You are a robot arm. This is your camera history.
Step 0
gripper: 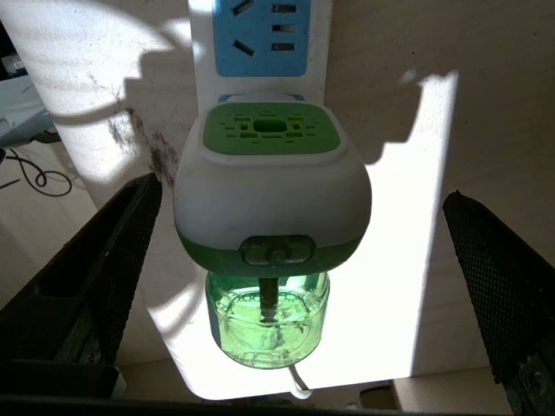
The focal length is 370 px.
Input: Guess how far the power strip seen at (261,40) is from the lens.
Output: 14.4 cm
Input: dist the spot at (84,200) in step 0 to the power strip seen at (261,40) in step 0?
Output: 111.2 cm
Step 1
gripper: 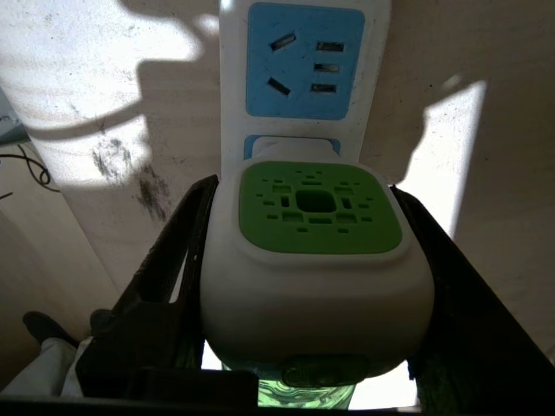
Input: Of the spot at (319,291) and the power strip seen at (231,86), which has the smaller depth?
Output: the spot at (319,291)
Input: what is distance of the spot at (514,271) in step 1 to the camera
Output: 22.9 cm
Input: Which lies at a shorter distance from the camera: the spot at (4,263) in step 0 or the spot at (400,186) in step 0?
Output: the spot at (400,186) in step 0
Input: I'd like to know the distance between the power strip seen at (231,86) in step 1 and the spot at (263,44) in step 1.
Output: 1.9 cm
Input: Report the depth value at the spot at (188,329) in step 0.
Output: 29.6 cm
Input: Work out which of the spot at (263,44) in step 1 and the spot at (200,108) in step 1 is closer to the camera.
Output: the spot at (263,44) in step 1
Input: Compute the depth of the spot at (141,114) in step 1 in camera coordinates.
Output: 16.4 cm
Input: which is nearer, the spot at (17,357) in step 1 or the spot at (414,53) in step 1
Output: the spot at (414,53) in step 1
